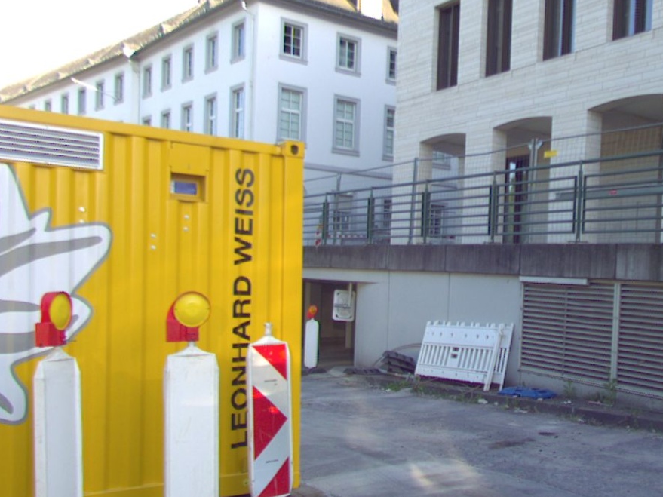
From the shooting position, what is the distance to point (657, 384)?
366 inches

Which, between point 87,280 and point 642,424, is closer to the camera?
point 87,280

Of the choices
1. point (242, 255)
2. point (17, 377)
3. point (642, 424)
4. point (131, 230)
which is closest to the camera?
point (17, 377)

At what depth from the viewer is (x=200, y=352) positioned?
4466 millimetres

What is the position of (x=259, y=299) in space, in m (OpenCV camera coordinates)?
(-0.50, 0.36, 5.57)

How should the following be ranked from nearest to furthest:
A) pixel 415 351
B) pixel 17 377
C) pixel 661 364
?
pixel 17 377 < pixel 661 364 < pixel 415 351

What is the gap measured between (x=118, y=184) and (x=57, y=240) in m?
0.53

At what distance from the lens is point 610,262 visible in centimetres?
991

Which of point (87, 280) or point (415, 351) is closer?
point (87, 280)

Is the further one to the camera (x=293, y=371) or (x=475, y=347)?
(x=475, y=347)

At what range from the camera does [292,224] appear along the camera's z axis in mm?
5729

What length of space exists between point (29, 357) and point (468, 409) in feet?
23.5

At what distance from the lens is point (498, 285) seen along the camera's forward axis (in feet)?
40.3

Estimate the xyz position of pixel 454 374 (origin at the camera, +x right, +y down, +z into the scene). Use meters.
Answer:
(2.09, 2.09, 12.60)

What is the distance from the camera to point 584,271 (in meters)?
10.4

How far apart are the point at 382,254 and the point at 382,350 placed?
1898 millimetres

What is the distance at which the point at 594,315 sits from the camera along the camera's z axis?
10399mm

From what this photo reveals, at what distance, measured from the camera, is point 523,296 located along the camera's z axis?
1173 centimetres

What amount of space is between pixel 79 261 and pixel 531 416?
692 centimetres

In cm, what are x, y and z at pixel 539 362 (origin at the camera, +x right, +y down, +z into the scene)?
(326, 173, 1141)

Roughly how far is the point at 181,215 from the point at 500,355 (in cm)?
767

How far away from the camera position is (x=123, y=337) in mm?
5181

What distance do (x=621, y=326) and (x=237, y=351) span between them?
252 inches
